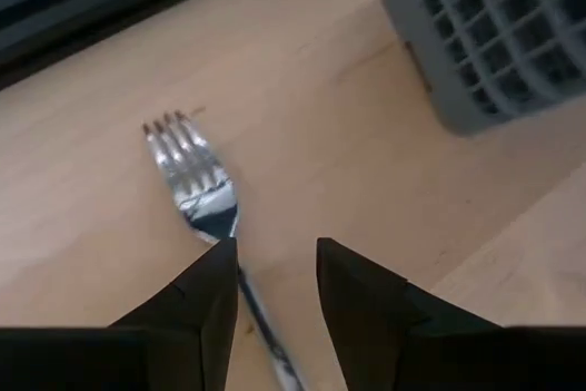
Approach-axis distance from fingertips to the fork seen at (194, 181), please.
I'd say 3.0 cm.
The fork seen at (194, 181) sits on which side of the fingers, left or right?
Left!
